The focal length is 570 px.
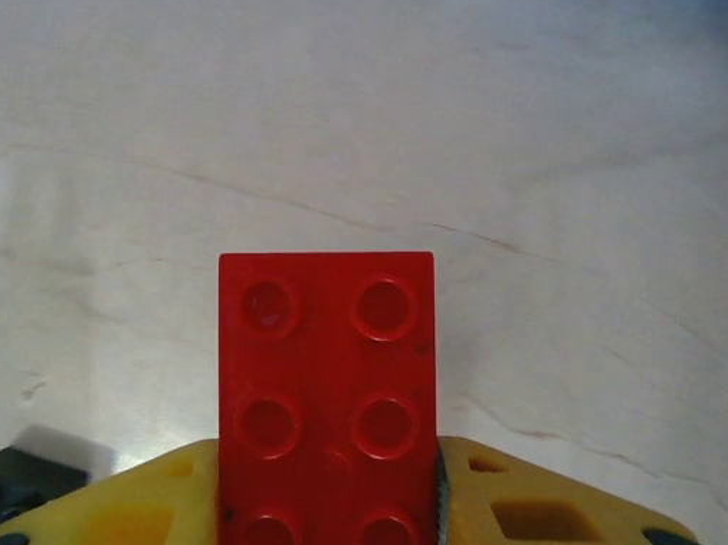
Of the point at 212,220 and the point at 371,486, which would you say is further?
the point at 212,220

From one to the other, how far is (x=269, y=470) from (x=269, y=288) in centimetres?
2.6

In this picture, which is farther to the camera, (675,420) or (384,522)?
(675,420)

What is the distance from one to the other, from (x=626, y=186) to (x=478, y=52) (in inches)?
2.23

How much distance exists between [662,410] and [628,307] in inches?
1.19

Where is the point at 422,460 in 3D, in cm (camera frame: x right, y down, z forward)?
(0.8, 2.7, 8.2)

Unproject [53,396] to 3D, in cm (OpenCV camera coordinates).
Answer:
(-10.1, 4.1, 17.8)

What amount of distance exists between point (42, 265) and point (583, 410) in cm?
17.3

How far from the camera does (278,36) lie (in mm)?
170

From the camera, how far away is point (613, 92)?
16.3cm

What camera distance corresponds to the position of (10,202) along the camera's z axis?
17.8 cm

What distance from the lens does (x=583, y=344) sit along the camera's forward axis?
16.5cm

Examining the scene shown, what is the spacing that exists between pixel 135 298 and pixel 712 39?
18.4 centimetres

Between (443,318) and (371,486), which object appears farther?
(443,318)

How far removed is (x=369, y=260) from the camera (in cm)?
8.4

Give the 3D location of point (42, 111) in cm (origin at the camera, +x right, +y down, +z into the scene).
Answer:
(-10.6, -5.3, 17.6)

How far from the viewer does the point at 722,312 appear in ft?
0.531

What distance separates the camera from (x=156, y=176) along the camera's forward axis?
0.174 m

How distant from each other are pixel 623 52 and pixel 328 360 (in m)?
0.134

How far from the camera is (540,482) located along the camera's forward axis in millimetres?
77

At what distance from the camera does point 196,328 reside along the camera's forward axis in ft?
0.570
